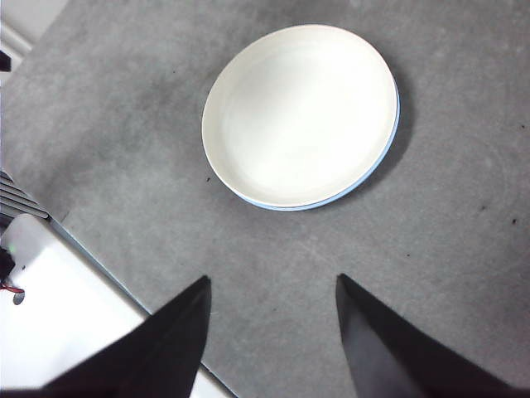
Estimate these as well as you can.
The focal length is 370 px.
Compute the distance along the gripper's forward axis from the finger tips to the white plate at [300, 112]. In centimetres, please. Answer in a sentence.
The fingertips would come level with the white plate at [300, 112] after a forward move of 31.1 centimetres.
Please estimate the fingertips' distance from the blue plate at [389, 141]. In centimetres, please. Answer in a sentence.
The gap from the gripper tips to the blue plate at [389, 141] is around 25.6 centimetres.
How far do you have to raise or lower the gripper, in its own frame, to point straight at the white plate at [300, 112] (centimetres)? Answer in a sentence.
On the wrist cam picture, the white plate at [300, 112] is away from where the fingers aim, vertically, by 1.2 centimetres up.
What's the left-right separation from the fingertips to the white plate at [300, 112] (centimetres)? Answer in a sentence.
The lateral move that lines the hand up with the white plate at [300, 112] is 3.1 centimetres to the right.
